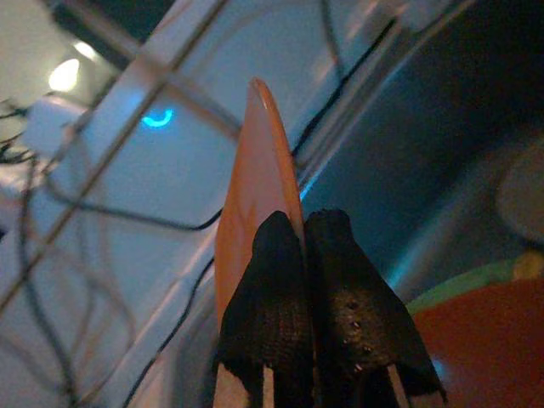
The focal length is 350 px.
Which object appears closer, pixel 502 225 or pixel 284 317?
pixel 284 317

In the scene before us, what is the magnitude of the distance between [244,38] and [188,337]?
372 millimetres

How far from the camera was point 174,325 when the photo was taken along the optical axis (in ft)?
1.525

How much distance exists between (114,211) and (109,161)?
2.36 inches

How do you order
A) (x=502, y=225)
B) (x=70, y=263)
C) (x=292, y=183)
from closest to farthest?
1. (x=292, y=183)
2. (x=502, y=225)
3. (x=70, y=263)

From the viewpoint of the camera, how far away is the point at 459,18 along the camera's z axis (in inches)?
13.20

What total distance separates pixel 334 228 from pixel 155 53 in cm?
40.5

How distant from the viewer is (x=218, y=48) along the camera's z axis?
42.5 centimetres

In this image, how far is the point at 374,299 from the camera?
2.53 inches

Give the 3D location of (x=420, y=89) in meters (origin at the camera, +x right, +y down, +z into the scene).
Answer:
(0.159, -0.130, 0.378)

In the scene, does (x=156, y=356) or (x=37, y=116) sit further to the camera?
(x=156, y=356)

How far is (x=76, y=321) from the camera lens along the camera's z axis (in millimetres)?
436

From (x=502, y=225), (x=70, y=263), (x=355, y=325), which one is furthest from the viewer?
(x=70, y=263)

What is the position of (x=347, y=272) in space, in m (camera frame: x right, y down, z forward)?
(0.014, 0.013, 0.068)

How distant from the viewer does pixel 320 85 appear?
0.472m

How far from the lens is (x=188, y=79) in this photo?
1.381 feet

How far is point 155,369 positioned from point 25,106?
0.352 meters

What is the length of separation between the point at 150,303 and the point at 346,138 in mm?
334

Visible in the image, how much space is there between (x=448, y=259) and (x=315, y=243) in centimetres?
35.0

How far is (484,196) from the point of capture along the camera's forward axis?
1.240ft

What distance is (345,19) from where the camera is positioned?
18.32 inches

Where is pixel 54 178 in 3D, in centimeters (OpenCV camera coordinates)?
(-25.4, -3.4, 39.6)

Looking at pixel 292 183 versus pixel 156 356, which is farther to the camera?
pixel 156 356
